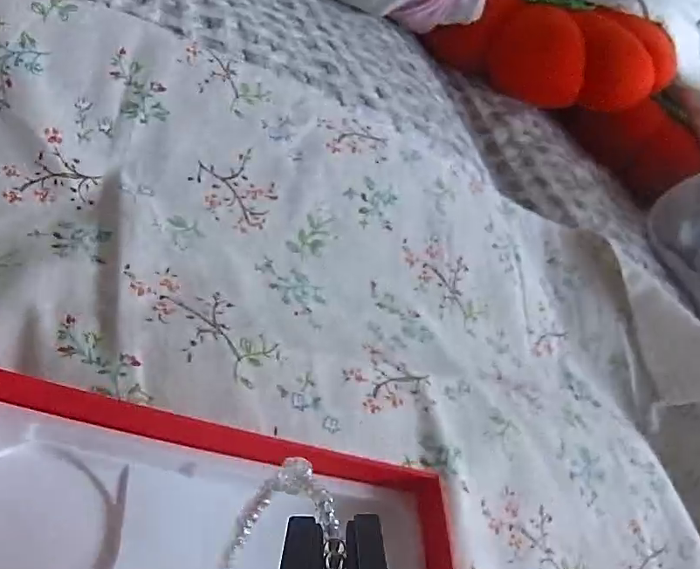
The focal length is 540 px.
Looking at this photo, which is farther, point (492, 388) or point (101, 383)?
point (492, 388)

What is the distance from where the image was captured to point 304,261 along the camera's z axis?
396 mm

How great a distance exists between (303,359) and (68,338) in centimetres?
11.9

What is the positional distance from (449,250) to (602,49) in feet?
1.639

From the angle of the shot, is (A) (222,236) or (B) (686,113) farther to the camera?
(B) (686,113)

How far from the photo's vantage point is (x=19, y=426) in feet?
0.556

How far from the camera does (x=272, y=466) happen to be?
21.0cm

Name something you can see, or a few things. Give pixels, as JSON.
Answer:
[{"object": "clear bead bracelet", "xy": [291, 481]}]

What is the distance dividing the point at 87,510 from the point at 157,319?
12.3 centimetres

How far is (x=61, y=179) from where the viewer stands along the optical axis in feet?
1.020

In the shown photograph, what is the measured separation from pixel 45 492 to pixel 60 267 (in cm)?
13.7

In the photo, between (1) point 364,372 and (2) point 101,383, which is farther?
(1) point 364,372

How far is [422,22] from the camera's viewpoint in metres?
0.751

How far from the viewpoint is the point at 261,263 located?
14.39 inches

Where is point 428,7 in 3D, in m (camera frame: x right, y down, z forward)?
(0.095, -0.340, 0.723)

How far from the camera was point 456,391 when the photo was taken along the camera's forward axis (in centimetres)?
36.8

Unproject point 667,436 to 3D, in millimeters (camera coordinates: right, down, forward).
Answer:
(284, 129, 506)

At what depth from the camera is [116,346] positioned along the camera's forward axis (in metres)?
0.252
